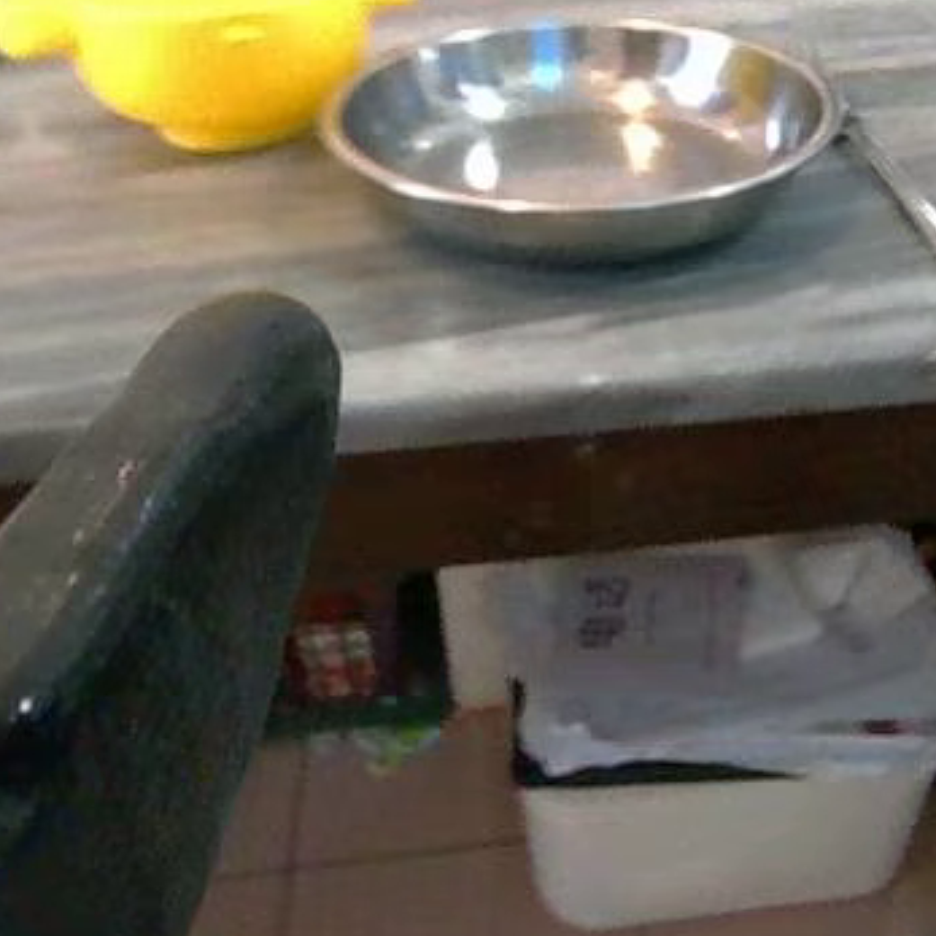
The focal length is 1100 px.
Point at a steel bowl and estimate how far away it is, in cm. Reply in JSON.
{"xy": [554, 144], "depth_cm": 37.3}
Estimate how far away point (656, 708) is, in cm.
71.0
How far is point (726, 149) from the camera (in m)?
0.373
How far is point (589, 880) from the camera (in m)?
0.810
